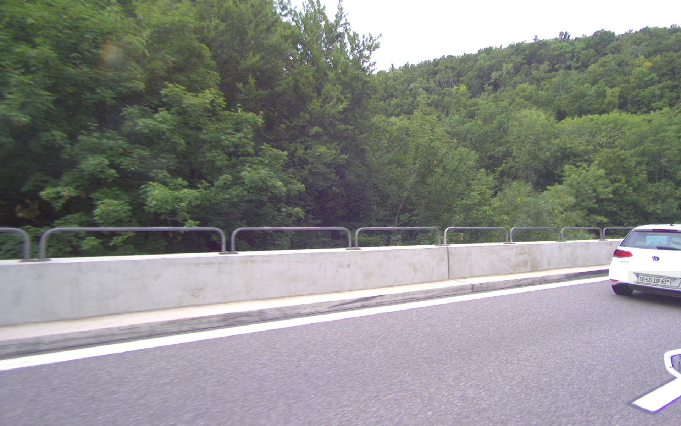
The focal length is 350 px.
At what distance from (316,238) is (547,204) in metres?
10.5

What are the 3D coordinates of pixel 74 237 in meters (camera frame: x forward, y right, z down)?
(6.70, -5.16, 0.41)

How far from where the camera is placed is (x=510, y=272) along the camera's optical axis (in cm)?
841

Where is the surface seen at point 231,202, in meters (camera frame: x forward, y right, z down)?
(8.96, -2.87, -0.32)

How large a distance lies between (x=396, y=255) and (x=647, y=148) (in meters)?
58.1

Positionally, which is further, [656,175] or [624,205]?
[656,175]

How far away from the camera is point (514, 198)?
15.3 metres

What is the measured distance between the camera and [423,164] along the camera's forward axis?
12.8 meters

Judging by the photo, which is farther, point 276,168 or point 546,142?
point 546,142

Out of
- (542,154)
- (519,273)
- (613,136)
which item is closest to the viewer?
(519,273)

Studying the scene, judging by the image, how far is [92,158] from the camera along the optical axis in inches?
262

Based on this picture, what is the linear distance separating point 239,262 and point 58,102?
18.2ft

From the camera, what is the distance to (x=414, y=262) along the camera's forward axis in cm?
729

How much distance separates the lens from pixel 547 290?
7.09 meters

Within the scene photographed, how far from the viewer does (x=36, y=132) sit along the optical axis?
282 inches

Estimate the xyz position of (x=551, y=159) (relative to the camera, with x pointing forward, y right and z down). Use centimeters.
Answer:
(5058, 3012, -784)

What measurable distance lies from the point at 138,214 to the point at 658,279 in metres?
9.79

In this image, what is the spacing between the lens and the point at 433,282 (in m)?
7.20

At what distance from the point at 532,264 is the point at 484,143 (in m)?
56.5

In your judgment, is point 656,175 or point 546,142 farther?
point 656,175

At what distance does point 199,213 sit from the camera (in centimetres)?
849

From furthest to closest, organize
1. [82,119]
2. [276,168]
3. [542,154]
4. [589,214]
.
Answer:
[542,154] → [589,214] → [276,168] → [82,119]

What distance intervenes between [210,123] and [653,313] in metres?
9.45
